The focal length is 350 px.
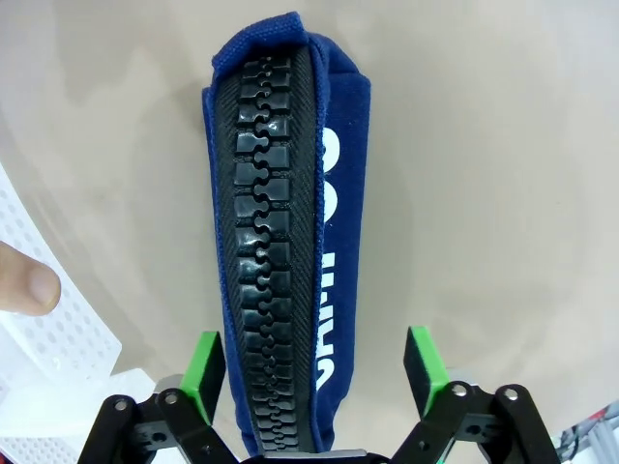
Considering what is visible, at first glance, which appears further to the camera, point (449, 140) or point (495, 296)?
point (495, 296)

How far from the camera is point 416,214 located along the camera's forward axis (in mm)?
179

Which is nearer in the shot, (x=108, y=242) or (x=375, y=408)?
(x=108, y=242)

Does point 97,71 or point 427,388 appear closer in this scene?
point 427,388

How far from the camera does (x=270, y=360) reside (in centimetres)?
10.0

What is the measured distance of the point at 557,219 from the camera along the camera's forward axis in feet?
0.573

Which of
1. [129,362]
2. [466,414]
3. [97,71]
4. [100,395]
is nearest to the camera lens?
[466,414]

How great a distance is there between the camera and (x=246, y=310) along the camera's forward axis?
3.71 inches

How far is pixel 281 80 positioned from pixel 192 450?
0.097 m

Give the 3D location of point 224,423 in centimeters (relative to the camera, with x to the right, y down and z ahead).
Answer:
(-7.4, 16.0, 26.9)

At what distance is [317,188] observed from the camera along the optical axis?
3.44 inches

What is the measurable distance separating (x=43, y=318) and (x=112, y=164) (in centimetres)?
10.7

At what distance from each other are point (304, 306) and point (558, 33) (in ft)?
0.617

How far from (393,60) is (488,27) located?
2.14 inches

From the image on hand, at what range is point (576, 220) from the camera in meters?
0.174

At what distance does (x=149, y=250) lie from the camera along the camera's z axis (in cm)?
19.7

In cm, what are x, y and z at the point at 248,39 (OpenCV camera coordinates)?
(-1.7, -5.4, 8.3)

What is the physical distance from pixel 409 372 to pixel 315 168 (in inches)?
3.43

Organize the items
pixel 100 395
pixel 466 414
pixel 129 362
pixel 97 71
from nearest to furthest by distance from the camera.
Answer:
pixel 466 414
pixel 97 71
pixel 100 395
pixel 129 362

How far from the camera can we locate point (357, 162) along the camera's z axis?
159 mm

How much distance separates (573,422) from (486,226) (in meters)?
0.296

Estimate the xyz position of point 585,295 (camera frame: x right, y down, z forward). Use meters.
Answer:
(0.200, 0.041, 0.197)

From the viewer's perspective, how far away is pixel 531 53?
13.7 cm
